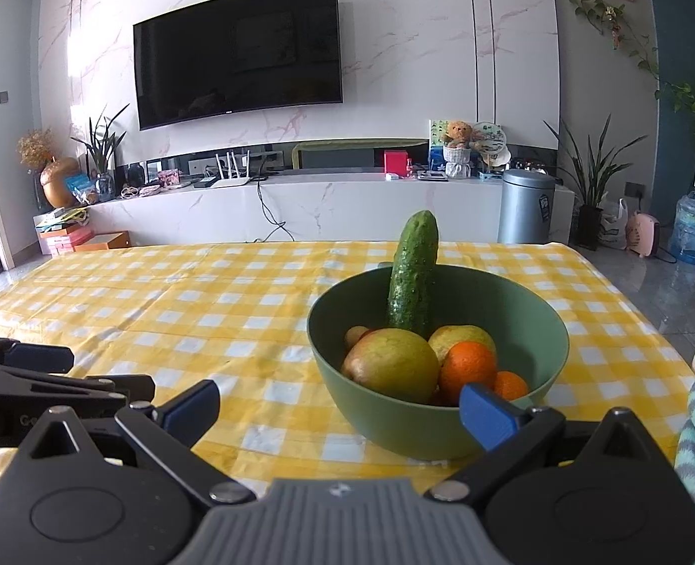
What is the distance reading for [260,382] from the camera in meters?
0.333

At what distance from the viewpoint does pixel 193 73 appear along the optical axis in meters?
1.701

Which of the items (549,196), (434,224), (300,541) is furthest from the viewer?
(549,196)

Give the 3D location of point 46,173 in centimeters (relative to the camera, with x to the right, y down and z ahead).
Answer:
(-199.3, -74.5, 181.9)

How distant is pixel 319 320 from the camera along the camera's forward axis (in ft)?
0.957

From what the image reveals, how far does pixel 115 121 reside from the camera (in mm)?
1924

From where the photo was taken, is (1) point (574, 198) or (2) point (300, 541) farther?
(1) point (574, 198)

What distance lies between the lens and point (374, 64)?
171.5 cm

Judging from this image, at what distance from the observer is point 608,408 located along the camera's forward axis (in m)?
0.263

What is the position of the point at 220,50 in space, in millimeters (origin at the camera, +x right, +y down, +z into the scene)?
(-666, -1242, 1641)

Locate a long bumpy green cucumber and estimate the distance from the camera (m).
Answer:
[412,272], 0.319 m

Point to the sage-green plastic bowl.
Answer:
(555, 358)

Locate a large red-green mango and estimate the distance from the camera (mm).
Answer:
(392, 365), 222 mm

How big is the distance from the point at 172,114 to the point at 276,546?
7.426 ft

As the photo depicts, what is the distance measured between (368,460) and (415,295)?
141 millimetres

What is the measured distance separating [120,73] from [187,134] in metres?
0.692

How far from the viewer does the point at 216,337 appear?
1.319 ft

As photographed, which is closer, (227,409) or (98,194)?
(227,409)

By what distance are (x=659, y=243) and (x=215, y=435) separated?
2.572 meters

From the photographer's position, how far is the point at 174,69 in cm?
169.2
